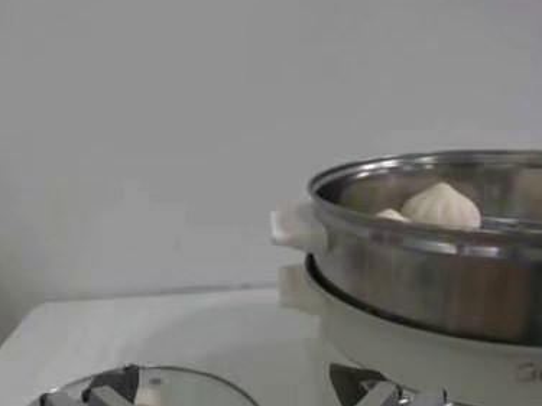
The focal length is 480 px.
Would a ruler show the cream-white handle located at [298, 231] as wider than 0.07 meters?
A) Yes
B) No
B) No
